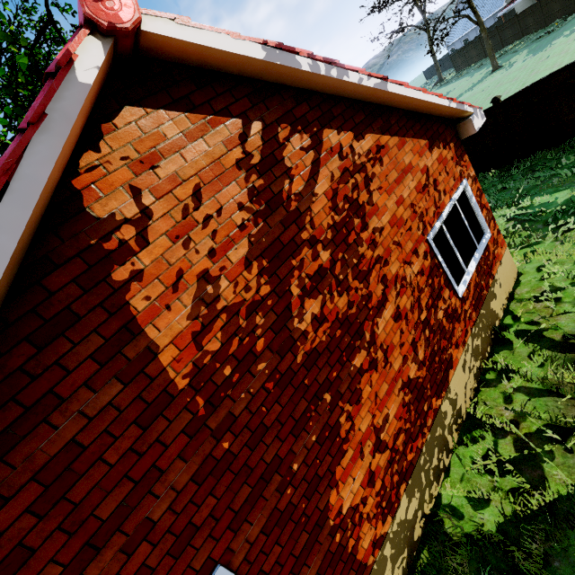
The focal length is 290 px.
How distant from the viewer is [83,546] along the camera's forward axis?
6.95 feet

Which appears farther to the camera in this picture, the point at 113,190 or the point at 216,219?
the point at 216,219

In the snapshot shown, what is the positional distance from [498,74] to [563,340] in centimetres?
3114

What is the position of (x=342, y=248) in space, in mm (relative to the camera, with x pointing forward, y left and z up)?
(3777, -726, 513)

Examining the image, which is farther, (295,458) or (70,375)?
(295,458)

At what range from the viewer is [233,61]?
288 centimetres

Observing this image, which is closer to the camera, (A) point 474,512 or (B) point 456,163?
(A) point 474,512

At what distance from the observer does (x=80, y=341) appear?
2.20m

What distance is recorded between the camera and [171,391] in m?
2.52

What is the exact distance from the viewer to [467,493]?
4.29m

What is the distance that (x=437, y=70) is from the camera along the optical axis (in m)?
45.0

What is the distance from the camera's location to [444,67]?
54.6 metres

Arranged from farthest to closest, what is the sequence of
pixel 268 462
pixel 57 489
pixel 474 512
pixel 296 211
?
pixel 474 512 → pixel 296 211 → pixel 268 462 → pixel 57 489

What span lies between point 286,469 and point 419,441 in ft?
7.91

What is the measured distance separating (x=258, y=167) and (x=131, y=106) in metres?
1.26

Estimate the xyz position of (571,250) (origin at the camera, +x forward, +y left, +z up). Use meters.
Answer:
(6.37, -6.30, 0.83)

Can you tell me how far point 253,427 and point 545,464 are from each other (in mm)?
4214

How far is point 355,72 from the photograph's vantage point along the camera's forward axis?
371 centimetres

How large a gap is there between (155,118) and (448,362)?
5424 millimetres

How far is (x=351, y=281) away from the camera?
3.83 metres

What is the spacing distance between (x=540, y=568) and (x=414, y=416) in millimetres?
1941

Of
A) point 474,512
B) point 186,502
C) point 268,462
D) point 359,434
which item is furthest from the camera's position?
point 474,512

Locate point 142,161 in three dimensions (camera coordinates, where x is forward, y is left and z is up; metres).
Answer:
(2.53, 1.28, 1.11)
